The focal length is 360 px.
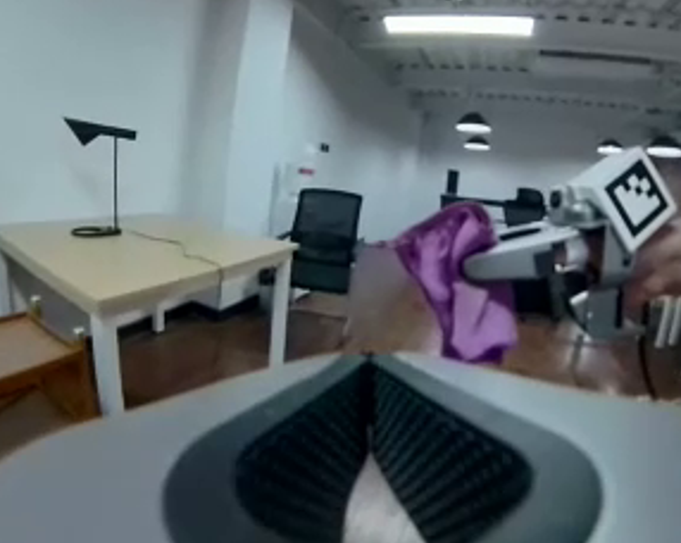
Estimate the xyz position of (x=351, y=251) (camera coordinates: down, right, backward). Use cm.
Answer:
(-12.2, 6.6, -222.0)

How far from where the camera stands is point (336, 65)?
2.985 m

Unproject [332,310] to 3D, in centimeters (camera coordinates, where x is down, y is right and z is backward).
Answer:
(27.8, -5.8, -257.7)

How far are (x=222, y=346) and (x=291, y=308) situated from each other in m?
0.676

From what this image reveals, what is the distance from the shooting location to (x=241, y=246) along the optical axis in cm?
141.5

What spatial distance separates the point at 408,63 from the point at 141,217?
12.513 ft

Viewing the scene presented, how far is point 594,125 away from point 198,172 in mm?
4664

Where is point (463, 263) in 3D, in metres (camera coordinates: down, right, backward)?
(-0.005, 0.100, -0.291)

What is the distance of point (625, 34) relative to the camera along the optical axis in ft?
6.898

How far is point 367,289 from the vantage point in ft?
10.070

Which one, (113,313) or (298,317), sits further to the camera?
(298,317)

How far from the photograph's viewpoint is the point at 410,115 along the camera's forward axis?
5077mm

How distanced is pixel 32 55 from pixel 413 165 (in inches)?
177.27

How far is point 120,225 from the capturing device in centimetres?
141.4

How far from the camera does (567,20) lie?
7.365ft

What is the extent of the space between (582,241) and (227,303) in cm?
212.6

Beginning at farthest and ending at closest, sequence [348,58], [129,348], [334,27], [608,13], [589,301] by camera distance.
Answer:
[348,58] → [334,27] → [608,13] → [129,348] → [589,301]

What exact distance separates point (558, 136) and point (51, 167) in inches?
198.84

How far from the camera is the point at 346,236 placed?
2.226 meters

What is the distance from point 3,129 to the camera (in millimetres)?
977

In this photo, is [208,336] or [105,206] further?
[208,336]

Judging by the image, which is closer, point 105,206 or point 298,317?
point 105,206

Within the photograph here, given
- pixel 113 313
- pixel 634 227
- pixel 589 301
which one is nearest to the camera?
pixel 634 227
